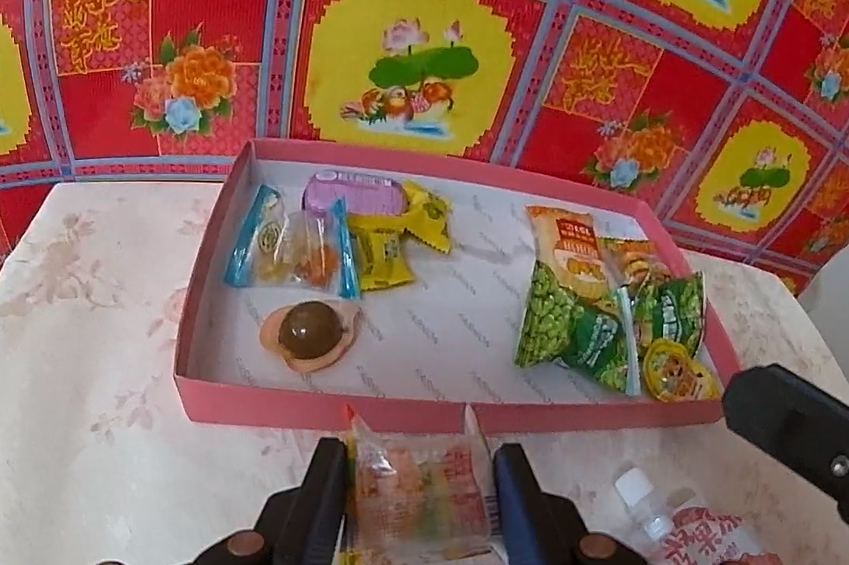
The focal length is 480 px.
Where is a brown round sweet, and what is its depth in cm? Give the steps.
Pixel: (312, 328)
Opposite edges: (288, 351), (331, 309)
Span in pixels = sqrt((331 - 288)^2 + (351 - 309)^2) = 60 px
Real span ≈ 2.6 cm
Distance from the camera = focal length * real span / span in pixels = 480 * 2.6 / 60 = 20.8 cm
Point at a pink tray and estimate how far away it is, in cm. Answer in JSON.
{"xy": [222, 314], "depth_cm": 20.8}
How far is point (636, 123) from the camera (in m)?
0.273
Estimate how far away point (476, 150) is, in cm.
28.7
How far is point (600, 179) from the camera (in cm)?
31.0
